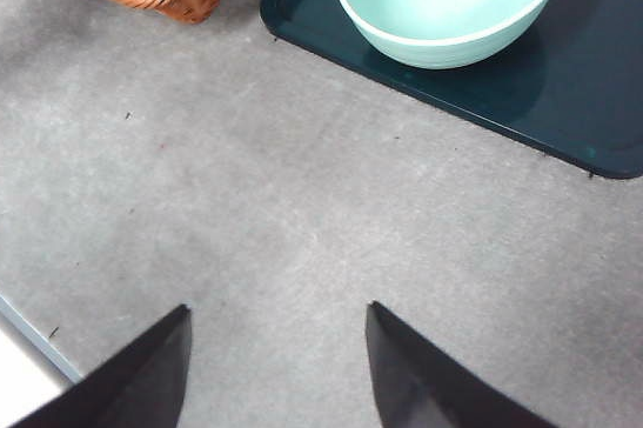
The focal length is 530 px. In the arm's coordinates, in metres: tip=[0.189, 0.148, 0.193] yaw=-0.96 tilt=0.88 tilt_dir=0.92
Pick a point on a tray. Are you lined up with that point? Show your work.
Tray: pixel (585, 91)
Spot straight below the gripper: (393, 393)
Offset right in the image ≈ 0.119 m
Offset up in the image ≈ 0.151 m
Image right, in the arm's axes = (cos(yaw), sin(yaw)) = (cos(-0.96), sin(-0.96)) = (0.574, -0.819)
Image up, in the arm's axes = (-sin(yaw), cos(yaw)) = (0.819, 0.574)
Move = offset right × image right + offset up × image up = 0.119 × (0.574, -0.819) + 0.151 × (0.819, 0.574) = (0.192, -0.011) m
New position = tip + move = (0.189, 0.148) + (0.192, -0.011) = (0.381, 0.137) m
Length of the move = √(0.192² + (-0.011)²) = 0.192 m
Lined up (within 0.02 m)? 0.192 ≥ 0.02, so no
